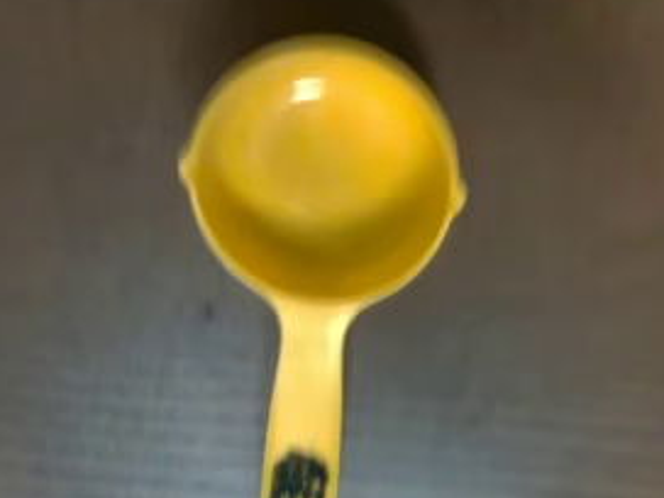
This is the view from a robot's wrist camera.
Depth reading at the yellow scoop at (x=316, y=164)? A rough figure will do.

It's about 23 cm away.

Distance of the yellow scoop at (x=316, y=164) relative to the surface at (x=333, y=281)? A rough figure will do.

Estimated: 3 cm.

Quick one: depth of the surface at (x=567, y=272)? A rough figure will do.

24 cm.

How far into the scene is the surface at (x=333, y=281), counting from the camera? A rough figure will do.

Roughly 22 cm.

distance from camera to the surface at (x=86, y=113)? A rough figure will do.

I'd estimate 23 cm.

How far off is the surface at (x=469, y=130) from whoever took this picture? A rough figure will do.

That's 23 cm.

